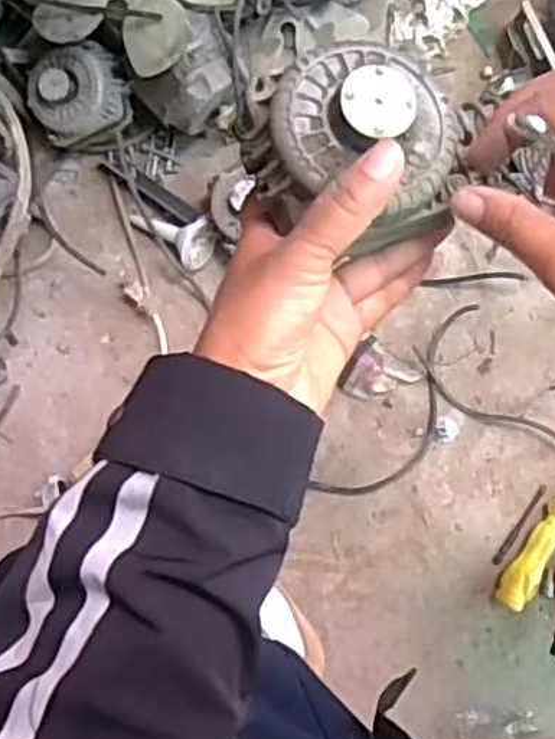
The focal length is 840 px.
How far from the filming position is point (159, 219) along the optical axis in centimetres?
80.4

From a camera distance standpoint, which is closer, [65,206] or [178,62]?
[178,62]

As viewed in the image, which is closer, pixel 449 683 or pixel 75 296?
pixel 449 683

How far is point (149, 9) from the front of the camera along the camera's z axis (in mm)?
747

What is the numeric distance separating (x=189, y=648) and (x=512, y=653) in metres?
0.534

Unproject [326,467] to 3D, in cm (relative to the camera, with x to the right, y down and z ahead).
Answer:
(4.8, 9.4, 80.9)

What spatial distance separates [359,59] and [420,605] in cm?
55.9

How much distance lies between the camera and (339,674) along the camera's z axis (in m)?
0.776

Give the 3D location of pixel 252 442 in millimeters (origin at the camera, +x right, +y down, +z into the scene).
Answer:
(-9, 28, 326)

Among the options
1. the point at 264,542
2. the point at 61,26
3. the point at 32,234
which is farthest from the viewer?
the point at 32,234

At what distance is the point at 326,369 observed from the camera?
369 mm

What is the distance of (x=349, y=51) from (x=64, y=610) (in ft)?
0.827

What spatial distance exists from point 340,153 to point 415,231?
0.059m

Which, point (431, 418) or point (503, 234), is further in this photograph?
point (431, 418)

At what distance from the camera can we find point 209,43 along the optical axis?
2.528 feet

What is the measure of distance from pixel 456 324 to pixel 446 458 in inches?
5.12

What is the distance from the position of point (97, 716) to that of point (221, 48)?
62.9 cm

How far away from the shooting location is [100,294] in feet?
2.755

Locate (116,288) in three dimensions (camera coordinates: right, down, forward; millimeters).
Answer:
(-156, -79, 840)

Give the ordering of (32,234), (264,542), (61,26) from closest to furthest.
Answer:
(264,542), (61,26), (32,234)

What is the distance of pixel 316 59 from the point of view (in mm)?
349

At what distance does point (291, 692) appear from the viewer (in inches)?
16.57

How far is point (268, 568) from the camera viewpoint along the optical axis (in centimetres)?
34.6
